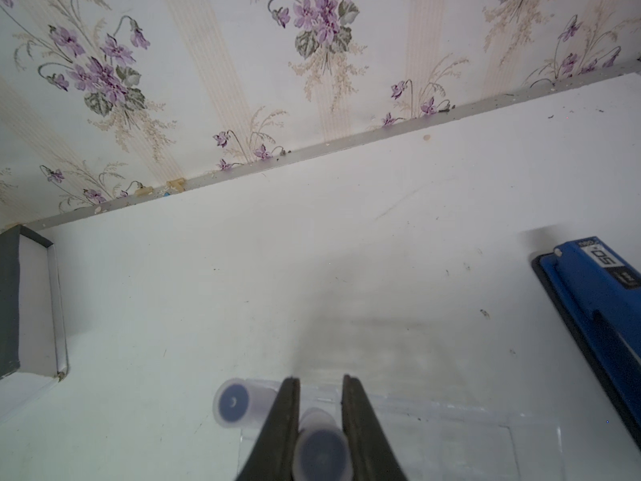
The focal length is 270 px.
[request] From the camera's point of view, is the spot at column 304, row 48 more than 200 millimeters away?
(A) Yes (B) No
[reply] A
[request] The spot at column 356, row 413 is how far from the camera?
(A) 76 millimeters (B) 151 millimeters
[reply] A
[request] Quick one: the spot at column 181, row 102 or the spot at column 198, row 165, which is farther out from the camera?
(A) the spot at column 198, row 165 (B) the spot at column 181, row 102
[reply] A
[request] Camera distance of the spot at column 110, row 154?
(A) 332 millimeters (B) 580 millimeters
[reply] A
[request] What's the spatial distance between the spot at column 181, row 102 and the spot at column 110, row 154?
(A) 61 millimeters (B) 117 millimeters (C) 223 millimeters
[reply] B
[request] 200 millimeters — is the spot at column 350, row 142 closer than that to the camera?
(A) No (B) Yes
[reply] A
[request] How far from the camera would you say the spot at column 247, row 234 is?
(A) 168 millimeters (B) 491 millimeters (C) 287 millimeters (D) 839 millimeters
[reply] C
